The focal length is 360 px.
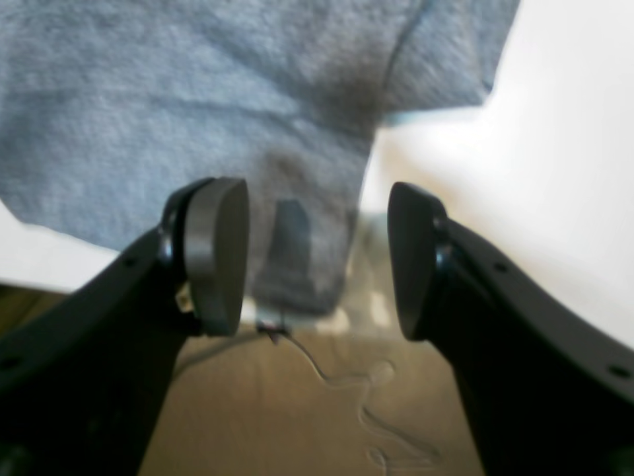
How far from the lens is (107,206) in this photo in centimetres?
18.0

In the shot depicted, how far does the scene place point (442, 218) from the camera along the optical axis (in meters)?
0.087

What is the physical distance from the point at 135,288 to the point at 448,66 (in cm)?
14.3

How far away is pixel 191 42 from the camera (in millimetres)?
164

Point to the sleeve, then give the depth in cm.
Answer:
(292, 244), 18.4 cm

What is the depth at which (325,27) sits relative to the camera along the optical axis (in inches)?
5.97

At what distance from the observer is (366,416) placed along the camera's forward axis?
1.020 meters

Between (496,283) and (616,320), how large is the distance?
0.150 m

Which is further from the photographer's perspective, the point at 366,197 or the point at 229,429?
the point at 229,429

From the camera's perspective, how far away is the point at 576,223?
162 mm

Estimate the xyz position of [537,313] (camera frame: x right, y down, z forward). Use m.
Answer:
(0.038, 0.013, 0.063)

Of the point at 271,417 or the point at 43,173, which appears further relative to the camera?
the point at 271,417

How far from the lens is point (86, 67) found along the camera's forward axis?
0.576 feet

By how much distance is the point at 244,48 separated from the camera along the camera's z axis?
15.8 centimetres

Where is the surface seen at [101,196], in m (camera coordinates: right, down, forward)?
(-0.108, -0.021, 0.180)

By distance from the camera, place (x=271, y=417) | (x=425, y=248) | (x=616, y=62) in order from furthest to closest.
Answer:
(x=271, y=417) → (x=616, y=62) → (x=425, y=248)

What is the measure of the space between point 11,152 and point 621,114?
0.901 feet

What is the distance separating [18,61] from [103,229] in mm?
90
